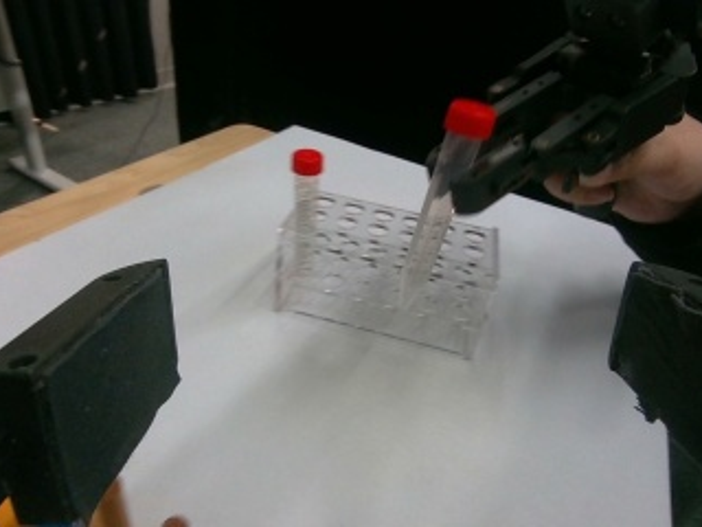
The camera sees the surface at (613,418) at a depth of 32.6 cm.
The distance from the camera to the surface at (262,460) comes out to 26.8 cm.
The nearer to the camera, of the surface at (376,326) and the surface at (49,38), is the surface at (376,326).
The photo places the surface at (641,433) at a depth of 31.9 cm.
